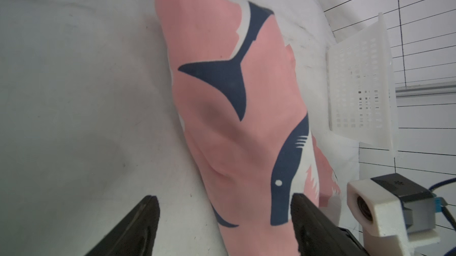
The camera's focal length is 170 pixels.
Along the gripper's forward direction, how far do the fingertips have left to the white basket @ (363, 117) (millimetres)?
236
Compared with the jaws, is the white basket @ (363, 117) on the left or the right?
right
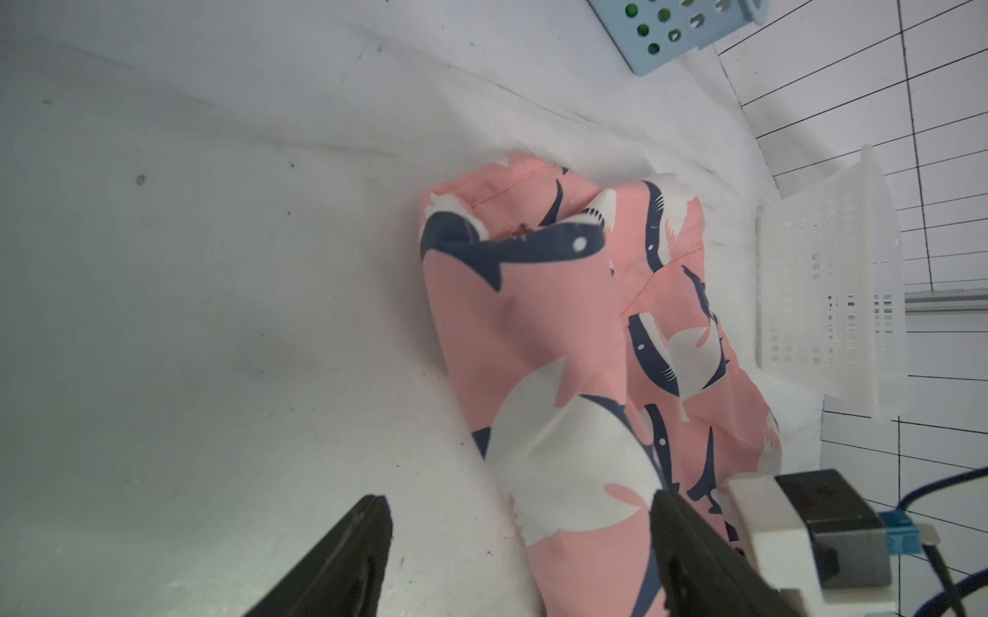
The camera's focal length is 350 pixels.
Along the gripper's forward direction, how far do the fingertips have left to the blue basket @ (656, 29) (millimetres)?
234
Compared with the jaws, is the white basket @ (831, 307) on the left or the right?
right
